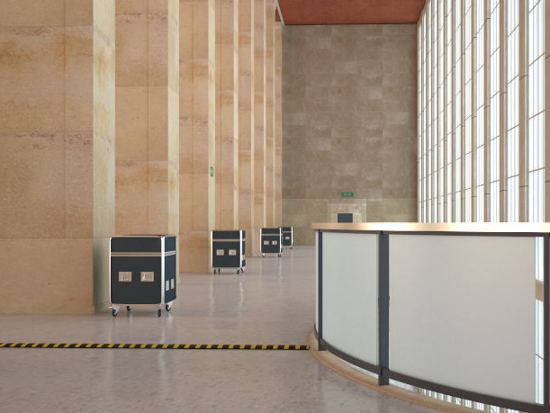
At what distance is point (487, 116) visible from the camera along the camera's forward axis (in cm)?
3159

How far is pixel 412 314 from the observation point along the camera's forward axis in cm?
799

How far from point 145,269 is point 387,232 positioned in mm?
7627

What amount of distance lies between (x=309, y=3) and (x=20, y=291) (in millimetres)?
44590

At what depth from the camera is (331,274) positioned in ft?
33.1

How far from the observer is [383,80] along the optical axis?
6231 cm

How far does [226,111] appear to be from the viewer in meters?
35.4

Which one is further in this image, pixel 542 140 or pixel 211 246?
pixel 211 246

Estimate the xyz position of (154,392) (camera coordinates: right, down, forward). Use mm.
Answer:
(-1253, 1940, 8302)

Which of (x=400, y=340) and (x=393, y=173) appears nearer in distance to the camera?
(x=400, y=340)

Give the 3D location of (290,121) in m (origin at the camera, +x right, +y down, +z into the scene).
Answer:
(1.22, -6.65, 62.86)

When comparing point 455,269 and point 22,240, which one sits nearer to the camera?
point 455,269

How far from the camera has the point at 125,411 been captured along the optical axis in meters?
7.48

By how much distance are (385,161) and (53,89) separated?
158 ft

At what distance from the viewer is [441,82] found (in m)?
47.4

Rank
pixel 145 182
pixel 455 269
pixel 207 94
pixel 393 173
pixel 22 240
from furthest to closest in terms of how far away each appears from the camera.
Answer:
pixel 393 173, pixel 207 94, pixel 145 182, pixel 22 240, pixel 455 269

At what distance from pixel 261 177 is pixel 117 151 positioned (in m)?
26.4

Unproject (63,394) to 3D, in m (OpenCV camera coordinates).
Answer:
(-2.18, 1.94, 8.25)

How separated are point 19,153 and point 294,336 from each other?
277 inches

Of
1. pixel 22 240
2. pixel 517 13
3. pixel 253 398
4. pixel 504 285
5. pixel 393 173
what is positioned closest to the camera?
pixel 504 285

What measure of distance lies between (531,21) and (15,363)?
65.9 ft

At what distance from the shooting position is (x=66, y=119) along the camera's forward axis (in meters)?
15.7

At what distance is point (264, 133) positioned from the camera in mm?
48887
